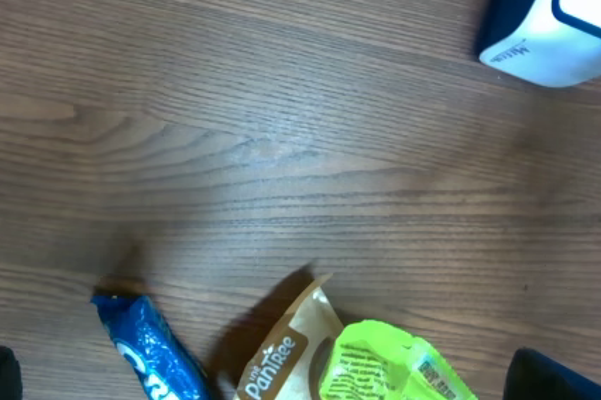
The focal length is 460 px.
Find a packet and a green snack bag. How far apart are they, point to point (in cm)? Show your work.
Packet: pixel (167, 371), depth ≈ 32.7 cm
Green snack bag: pixel (390, 382), depth ≈ 31.0 cm
Offset in the image plane ≈ 15.5 cm
Depth offset = 32.7 - 31.0 = 1.7 cm
Straight-line distance = √(offset in the image plane² + depth offset²) = √(15.5² + 1.7²) = 15.6 cm
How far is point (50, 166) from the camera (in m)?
0.338
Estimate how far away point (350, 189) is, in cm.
37.9
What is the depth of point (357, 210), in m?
0.382
